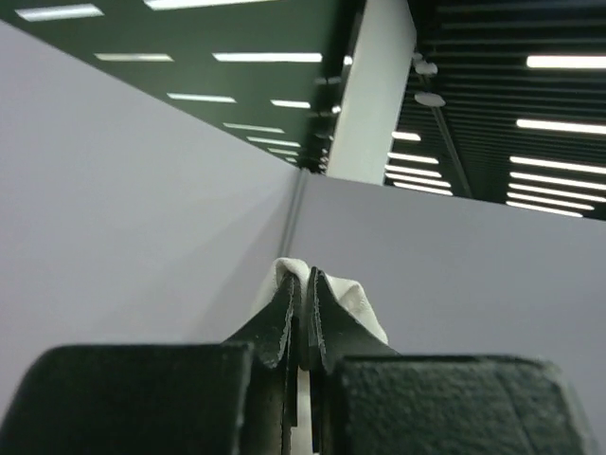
### camera to pixel 486,234 distance pls
Answer in a sentence.
I'd say 85.4 centimetres.

### What's the distance from my viewpoint to pixel 301,175? Tell me briefly.
Maybe 110.1 centimetres.

### Say the depth of pixel 106,235. Tell me briefly.
60.3 centimetres or so.

### Can you estimate how far pixel 106,235 is from pixel 243,321? Tell me briefly.
roughly 50.1 centimetres

### Compute the depth of pixel 354,223 in camera coordinates. Tell me briefly.
Roughly 100.4 centimetres from the viewpoint.

### Estimate how far from the lens pixel 545,250 is. Tell me briefly.
79.2 centimetres.

### Check whether the distance from the camera to pixel 15,231 is below 100 centimetres.
Yep.

